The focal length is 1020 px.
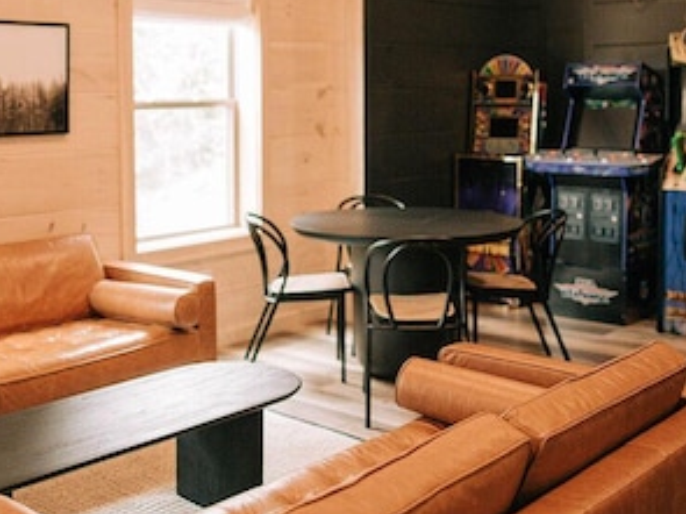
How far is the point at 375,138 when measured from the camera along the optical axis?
20.0ft

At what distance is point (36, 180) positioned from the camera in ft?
15.2

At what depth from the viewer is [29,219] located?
465cm

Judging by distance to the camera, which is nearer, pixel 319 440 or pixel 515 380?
pixel 515 380

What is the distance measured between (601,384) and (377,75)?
394cm

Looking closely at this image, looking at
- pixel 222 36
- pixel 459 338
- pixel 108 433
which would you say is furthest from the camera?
pixel 222 36

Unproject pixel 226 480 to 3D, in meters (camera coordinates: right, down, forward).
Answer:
(-0.40, 0.75, 3.51)

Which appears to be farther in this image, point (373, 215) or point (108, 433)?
point (373, 215)

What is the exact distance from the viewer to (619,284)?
6.14m

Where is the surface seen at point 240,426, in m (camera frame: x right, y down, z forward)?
(-0.34, 0.56, 3.46)

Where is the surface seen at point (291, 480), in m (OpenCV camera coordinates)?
(-0.13, 0.56, 2.65)

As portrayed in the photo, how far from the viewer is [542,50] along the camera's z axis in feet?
23.2

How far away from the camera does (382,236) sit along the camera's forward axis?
178 inches

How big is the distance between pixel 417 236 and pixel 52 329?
1.61 meters

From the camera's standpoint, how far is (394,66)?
618cm

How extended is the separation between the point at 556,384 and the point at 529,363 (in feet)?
1.21

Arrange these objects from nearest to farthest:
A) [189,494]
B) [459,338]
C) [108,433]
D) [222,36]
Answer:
[108,433], [189,494], [459,338], [222,36]

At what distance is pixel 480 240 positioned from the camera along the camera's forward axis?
4574mm

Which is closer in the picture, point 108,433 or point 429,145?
point 108,433

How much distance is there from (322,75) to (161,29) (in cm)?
113

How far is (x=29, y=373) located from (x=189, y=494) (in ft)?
2.41

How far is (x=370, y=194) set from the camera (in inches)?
237

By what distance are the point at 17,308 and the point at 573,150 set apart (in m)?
3.60
